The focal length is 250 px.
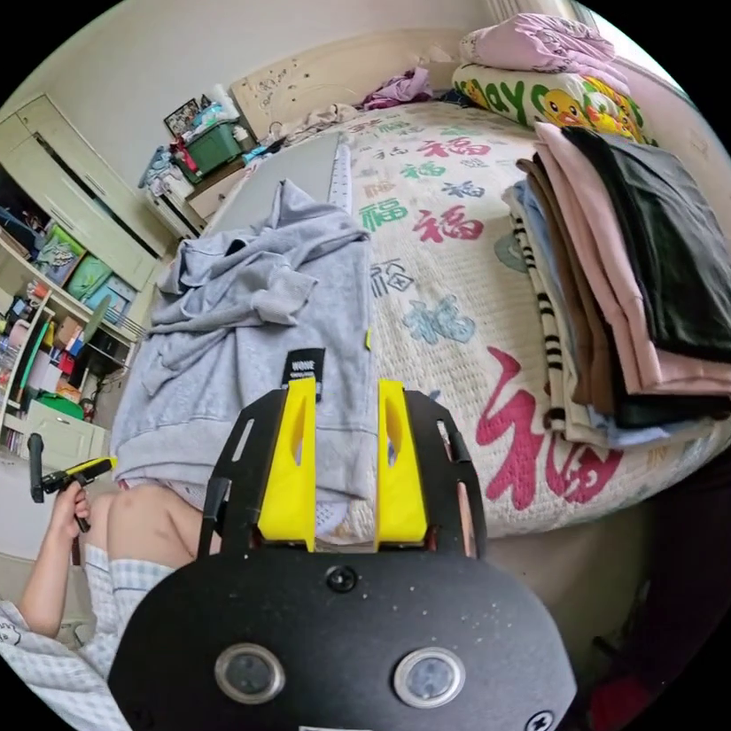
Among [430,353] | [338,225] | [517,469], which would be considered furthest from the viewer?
[338,225]

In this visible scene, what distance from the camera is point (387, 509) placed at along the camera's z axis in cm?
6.3

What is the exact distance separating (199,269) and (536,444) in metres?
0.76

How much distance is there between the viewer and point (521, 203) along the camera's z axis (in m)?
0.34

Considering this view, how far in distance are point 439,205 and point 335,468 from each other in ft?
1.79

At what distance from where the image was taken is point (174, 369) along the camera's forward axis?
0.42 metres

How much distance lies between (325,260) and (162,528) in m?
0.58

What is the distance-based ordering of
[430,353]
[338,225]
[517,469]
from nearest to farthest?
[517,469] → [430,353] → [338,225]

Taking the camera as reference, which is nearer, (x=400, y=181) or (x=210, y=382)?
(x=210, y=382)

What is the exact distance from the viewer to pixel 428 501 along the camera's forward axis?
0.213ft

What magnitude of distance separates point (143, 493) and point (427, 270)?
2.153ft

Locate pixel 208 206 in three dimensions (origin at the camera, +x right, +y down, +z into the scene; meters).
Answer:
(-1.254, -1.354, 1.602)

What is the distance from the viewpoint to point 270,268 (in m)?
0.41

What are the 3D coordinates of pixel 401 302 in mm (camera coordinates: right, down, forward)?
(56, -98, 383)

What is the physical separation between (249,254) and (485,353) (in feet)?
1.56

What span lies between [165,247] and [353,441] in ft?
11.01

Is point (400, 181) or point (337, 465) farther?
point (400, 181)

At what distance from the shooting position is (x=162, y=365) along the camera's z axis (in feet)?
1.39

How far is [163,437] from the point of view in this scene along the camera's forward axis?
0.35 meters

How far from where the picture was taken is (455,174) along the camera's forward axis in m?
0.53

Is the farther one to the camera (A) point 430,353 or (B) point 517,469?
(A) point 430,353

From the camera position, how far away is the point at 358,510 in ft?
0.88

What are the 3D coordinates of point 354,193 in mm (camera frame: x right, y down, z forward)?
(-22, -470, 603)
